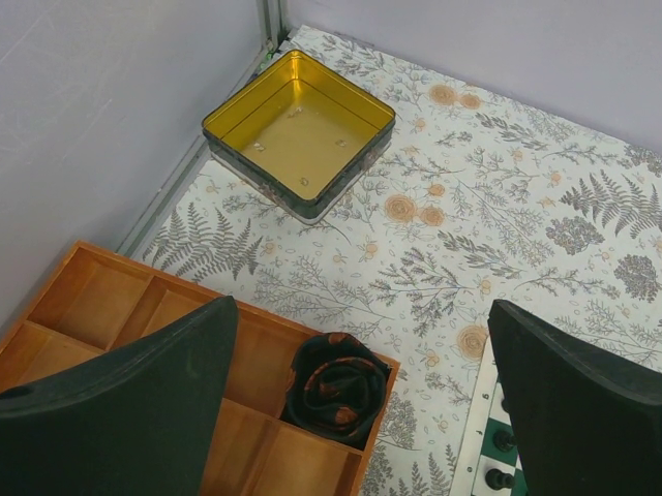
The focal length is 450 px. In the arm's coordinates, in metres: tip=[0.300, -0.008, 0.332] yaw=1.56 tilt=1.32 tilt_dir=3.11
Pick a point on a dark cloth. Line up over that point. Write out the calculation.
Dark cloth: pixel (337, 382)
Going straight down, the gripper lands at: (339, 407)
Offset right in the image ≈ -0.002 m
Offset up in the image ≈ 0.021 m
Image right, in the arm's axes = (cos(yaw), sin(yaw)) = (cos(1.56), sin(1.56)) = (0.011, 1.000)
Image up, in the arm's axes = (-sin(yaw), cos(yaw)) = (-1.000, 0.011)
Move = offset right · image right + offset up · image up = -0.002 · (0.011, 1.000) + 0.021 · (-1.000, 0.011) = (-0.021, -0.002) m
Target = tip + move = (0.300, -0.008) + (-0.021, -0.002) = (0.279, -0.010) m
Length of the move = √((-0.021)² + (-0.002)²) = 0.021 m
Lined up to begin with (within 0.02 m)? 0.021 ≥ 0.02, so no
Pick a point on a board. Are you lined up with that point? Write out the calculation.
Board: pixel (480, 457)
Going straight down, the gripper lands at: (339, 407)
Offset right in the image ≈ 0.141 m
Offset up in the image ≈ -0.038 m
Image right, in the arm's axes = (cos(yaw), sin(yaw)) = (cos(1.56), sin(1.56)) = (0.011, 1.000)
Image up, in the arm's axes = (-sin(yaw), cos(yaw)) = (-1.000, 0.011)
Move = offset right · image right + offset up · image up = 0.141 · (0.011, 1.000) + (-0.038) · (-1.000, 0.011) = (0.040, 0.141) m
Target = tip + move = (0.300, -0.008) + (0.040, 0.141) = (0.340, 0.133) m
Length of the move = √(0.040² + 0.141²) = 0.147 m
Lined up (within 0.02 m)? 0.147 ≥ 0.02, so no
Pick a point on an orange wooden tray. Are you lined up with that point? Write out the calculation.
Orange wooden tray: pixel (109, 300)
Going straight down, the gripper lands at: (339, 407)
Offset right in the image ≈ -0.242 m
Offset up in the image ≈ 0.106 m
Image right, in the arm's axes = (cos(yaw), sin(yaw)) = (cos(1.56), sin(1.56)) = (0.011, 1.000)
Image up, in the arm's axes = (-sin(yaw), cos(yaw)) = (-1.000, 0.011)
Move = offset right · image right + offset up · image up = -0.242 · (0.011, 1.000) + 0.106 · (-1.000, 0.011) = (-0.109, -0.241) m
Target = tip + move = (0.300, -0.008) + (-0.109, -0.241) = (0.191, -0.249) m
Length of the move = √((-0.109)² + (-0.241)²) = 0.265 m
Lined up (within 0.02 m)? 0.265 ≥ 0.02, so no
